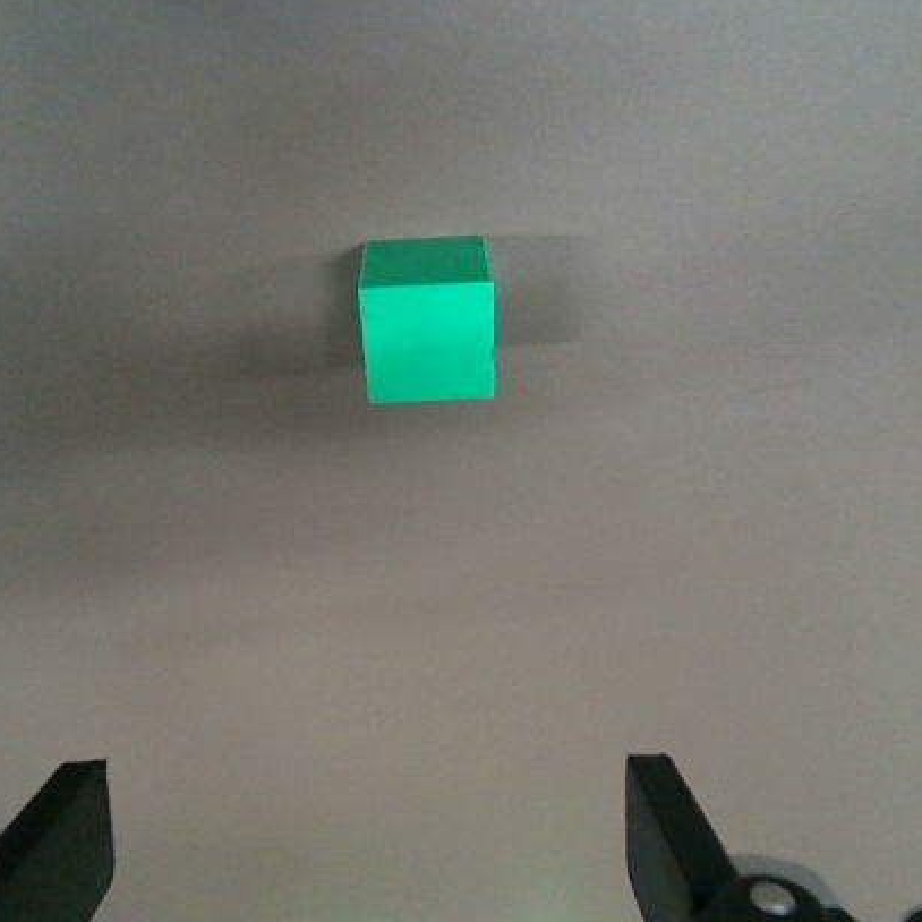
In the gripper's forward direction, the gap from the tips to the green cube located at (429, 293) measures 74 mm.
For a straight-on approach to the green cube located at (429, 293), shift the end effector 12 mm right and 93 mm up.
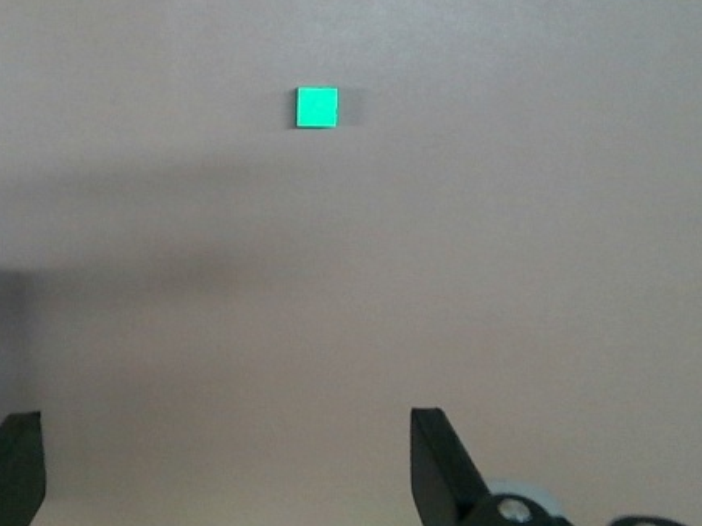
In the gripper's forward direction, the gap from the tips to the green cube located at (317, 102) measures 408 mm.
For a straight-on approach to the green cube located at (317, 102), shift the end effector 58 mm right and 95 mm up.
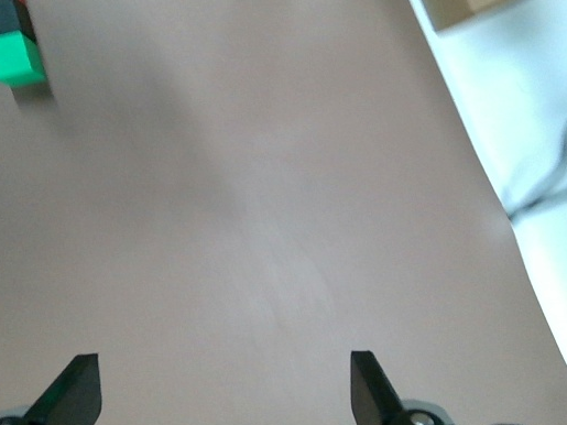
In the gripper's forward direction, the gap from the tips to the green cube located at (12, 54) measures 230 mm.
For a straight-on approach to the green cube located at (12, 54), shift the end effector 199 mm left and 166 mm up.
